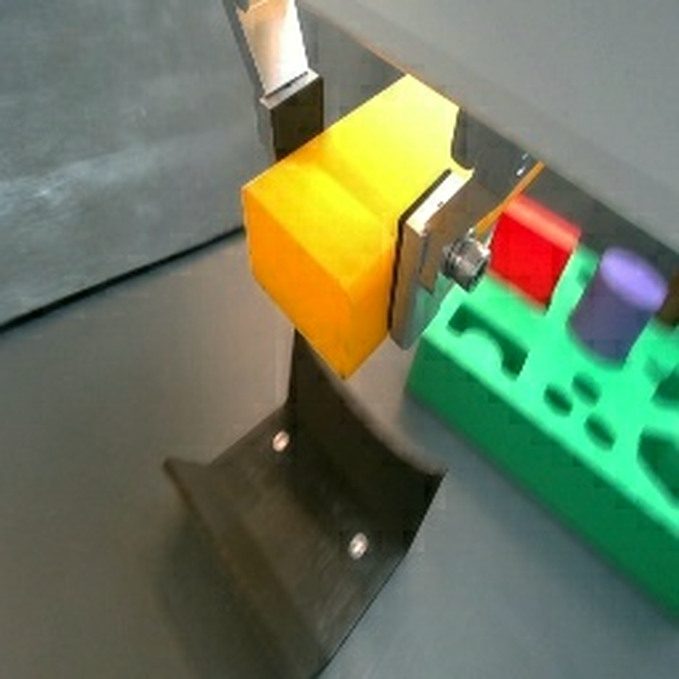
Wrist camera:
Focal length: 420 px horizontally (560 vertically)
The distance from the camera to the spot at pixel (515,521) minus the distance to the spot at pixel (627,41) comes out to 0.248 m.
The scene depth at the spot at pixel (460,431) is 0.339 m.
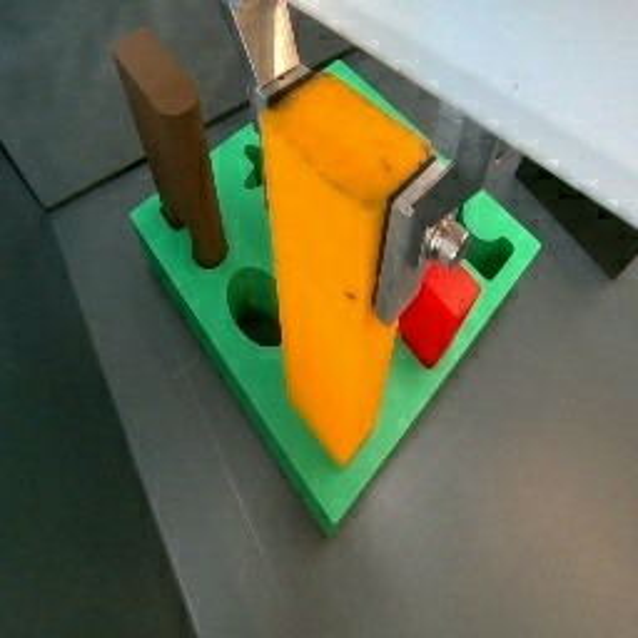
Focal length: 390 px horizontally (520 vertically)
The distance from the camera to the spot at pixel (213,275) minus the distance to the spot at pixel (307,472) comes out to 0.050 m.
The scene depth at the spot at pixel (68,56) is 0.344 m.
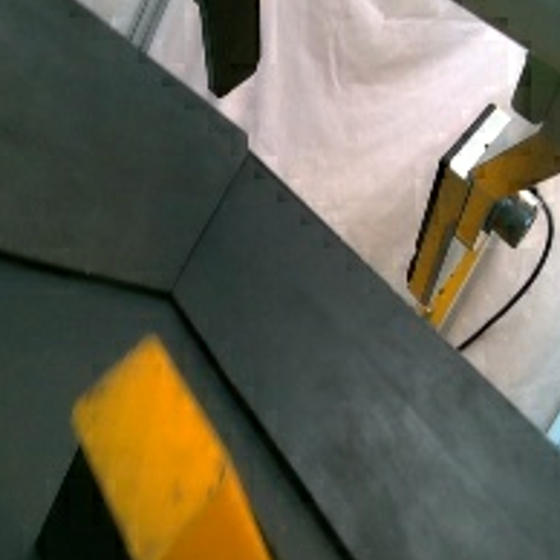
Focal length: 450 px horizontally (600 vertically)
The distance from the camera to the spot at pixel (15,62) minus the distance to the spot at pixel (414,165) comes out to -0.240 m.
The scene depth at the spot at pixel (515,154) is 0.095 m.
